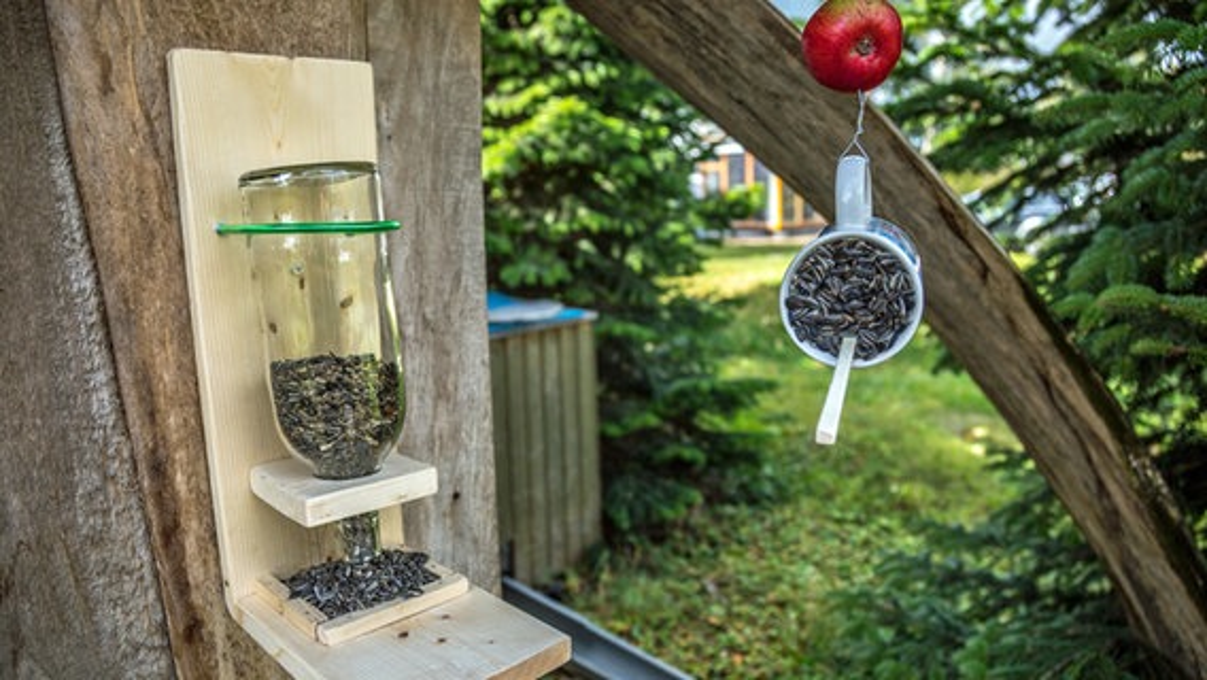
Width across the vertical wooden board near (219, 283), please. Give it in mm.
137 mm.
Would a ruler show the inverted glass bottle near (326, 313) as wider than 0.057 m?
Yes.
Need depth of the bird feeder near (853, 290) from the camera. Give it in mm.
797 mm.
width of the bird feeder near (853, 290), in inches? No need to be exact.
4 in.
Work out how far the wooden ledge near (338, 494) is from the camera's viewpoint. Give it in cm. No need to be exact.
76 cm.
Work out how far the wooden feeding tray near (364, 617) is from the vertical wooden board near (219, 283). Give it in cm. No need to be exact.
23 cm.
